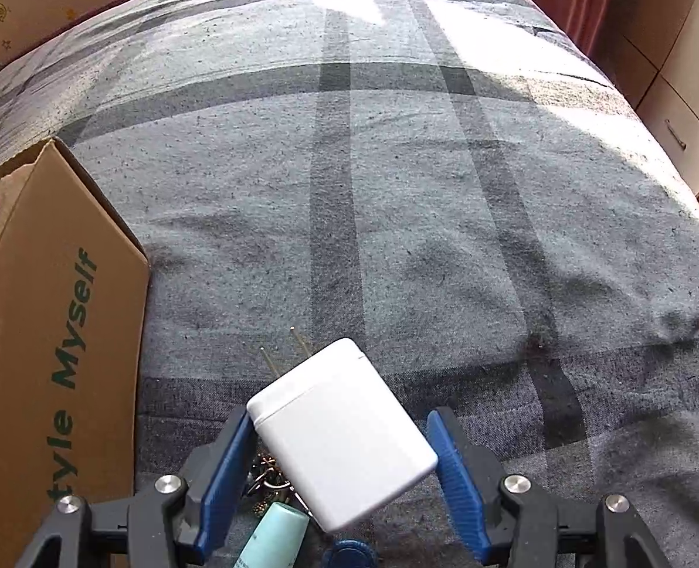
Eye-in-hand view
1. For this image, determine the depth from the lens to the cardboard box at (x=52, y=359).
About 0.109 meters.
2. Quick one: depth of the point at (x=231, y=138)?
About 0.265 meters.
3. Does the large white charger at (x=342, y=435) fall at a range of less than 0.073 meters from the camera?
No.
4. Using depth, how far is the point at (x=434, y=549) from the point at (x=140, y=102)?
About 0.454 meters.
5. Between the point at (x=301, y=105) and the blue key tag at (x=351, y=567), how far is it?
About 0.325 meters.
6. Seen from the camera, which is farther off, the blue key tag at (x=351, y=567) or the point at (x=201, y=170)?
The point at (x=201, y=170).
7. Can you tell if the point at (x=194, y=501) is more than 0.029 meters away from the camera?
Yes.
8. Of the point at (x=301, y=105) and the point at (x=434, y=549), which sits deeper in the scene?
The point at (x=301, y=105).
